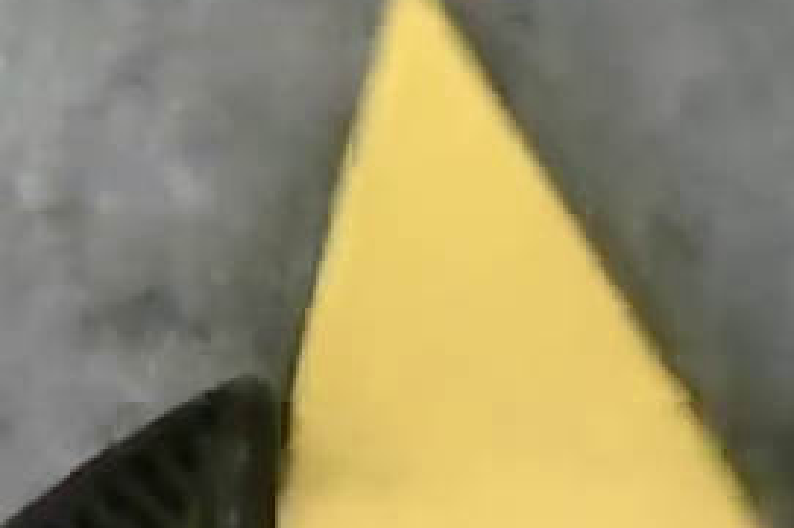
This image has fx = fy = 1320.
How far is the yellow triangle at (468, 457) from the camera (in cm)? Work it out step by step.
True size ≈ 4.2 cm
Opposite edges: (294, 419), (752, 520)
Apparent size = √((752 - 294)² + (520 - 419)²) = 469 px
Distance = focal length · true size / apparent size = 1320 · 4.2 / 469 = 11.8 cm
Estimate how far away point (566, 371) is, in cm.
11.3
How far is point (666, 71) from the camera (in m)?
0.110
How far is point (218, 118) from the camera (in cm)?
11.2
